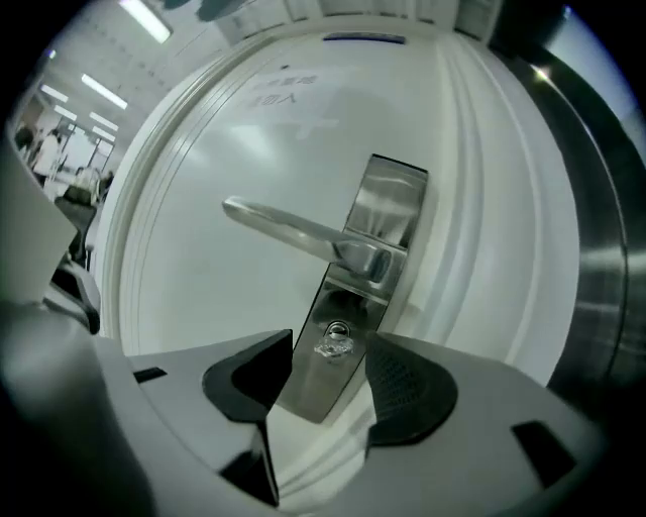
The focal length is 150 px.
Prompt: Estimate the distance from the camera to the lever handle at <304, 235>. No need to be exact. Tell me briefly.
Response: Somewhere near 10 cm.

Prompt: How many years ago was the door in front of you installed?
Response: I can't tell from the photo when the door was installed.

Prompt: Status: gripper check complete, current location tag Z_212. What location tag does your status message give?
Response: Z_212

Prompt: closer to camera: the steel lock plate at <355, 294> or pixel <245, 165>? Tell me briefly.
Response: Looks like the steel lock plate at <355, 294>.

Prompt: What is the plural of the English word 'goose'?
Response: Geese

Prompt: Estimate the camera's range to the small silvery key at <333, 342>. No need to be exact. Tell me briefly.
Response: Estimated at 14 cm.

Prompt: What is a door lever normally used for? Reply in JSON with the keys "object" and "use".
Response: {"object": "door lever", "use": "unlatching a door so it can be opened"}

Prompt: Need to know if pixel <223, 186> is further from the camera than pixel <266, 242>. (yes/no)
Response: Yes.

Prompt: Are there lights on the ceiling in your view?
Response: Yes, there are lights on the ceiling.

